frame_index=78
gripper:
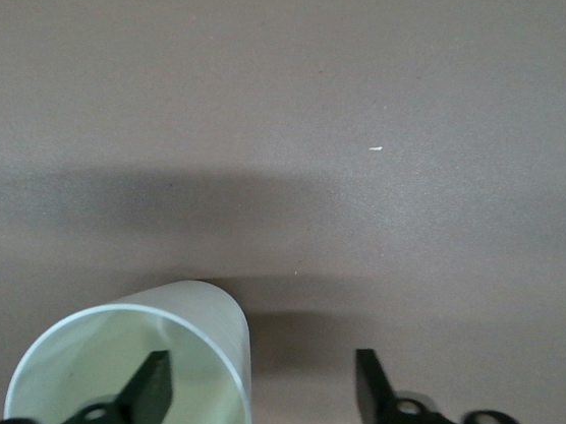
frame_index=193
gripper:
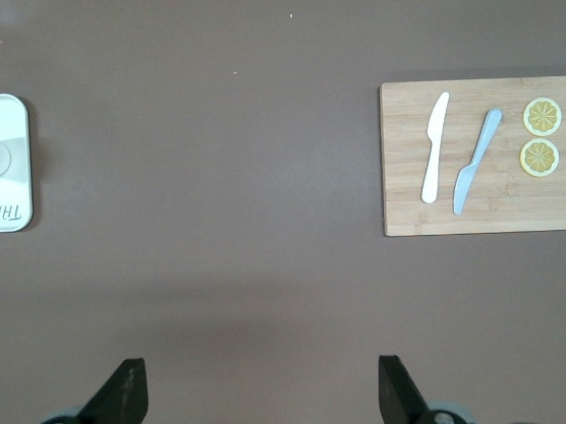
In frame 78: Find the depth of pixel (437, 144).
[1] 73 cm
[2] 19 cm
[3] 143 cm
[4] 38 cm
[2] 19 cm
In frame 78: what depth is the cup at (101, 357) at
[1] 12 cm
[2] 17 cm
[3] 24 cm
[2] 17 cm
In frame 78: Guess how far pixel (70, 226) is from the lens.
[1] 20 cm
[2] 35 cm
[1] 20 cm
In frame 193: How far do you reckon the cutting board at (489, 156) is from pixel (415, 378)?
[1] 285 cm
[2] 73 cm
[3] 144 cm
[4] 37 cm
[4] 37 cm
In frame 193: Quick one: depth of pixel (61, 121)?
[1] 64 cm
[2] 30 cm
[1] 64 cm
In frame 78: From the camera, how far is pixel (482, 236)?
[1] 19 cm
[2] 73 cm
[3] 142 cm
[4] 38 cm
[1] 19 cm
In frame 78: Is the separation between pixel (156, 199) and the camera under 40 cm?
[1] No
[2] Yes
[2] Yes
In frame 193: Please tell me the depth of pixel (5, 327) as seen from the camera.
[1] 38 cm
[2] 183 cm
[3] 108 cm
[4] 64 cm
[4] 64 cm
